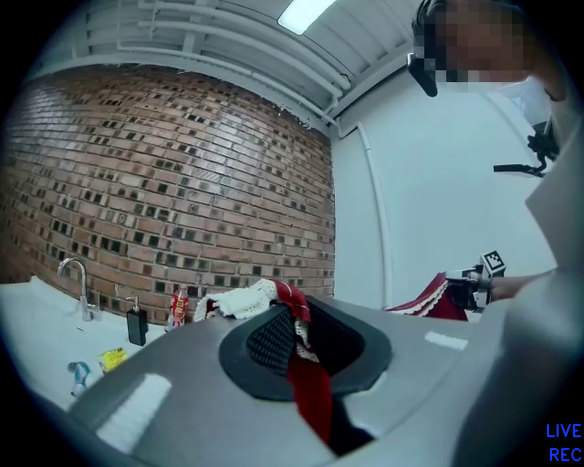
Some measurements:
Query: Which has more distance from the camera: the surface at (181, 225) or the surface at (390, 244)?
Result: the surface at (390, 244)
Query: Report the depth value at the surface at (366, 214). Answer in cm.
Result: 85.6 centimetres
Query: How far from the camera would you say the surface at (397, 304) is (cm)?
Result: 57.1 centimetres
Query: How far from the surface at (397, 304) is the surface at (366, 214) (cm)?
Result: 56.9 centimetres
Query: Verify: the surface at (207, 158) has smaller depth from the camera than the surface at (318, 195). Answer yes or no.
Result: yes
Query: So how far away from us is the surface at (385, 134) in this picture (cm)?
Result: 79.2 centimetres
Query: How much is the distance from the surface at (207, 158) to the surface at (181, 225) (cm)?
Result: 37.9 centimetres
